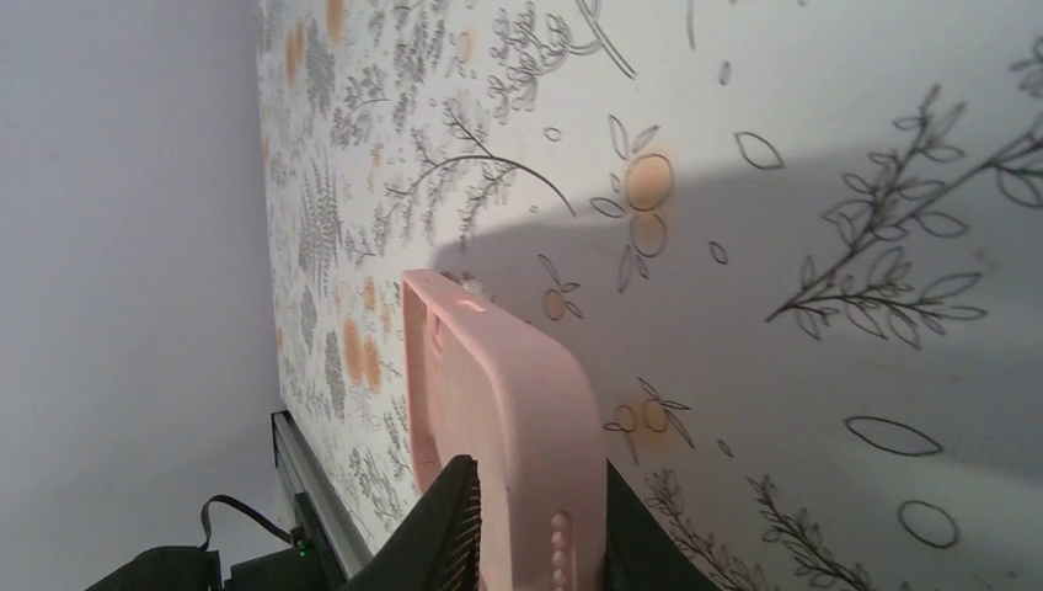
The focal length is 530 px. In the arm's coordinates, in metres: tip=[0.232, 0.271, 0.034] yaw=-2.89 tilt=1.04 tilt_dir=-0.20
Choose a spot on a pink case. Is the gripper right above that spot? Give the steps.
Pink case: pixel (541, 411)
Spot straight below the gripper: (647, 457)
Error right in the picture ≈ 0.018 m (measured in the arm's xy plane; from this camera angle, the point appears left of the landing spot)
Error up in the picture ≈ 0.020 m
Picture right, in the arm's axes = (cos(yaw), sin(yaw)) = (cos(-2.89), sin(-2.89)) = (-0.969, -0.249)
Picture up, in the arm's axes = (-sin(yaw), cos(yaw)) = (0.249, -0.969)
Move = error right * picture right + error up * picture up = 0.018 * (-0.969, -0.249) + 0.020 * (0.249, -0.969) = (-0.012, -0.024) m
New position = tip + move = (0.232, 0.271) + (-0.012, -0.024) = (0.220, 0.247) m
Length of the move = sqrt((-0.012)^2 + (-0.024)^2) = 0.027 m
Lined up (within 0.02 m)? 0.027 >= 0.02, so no
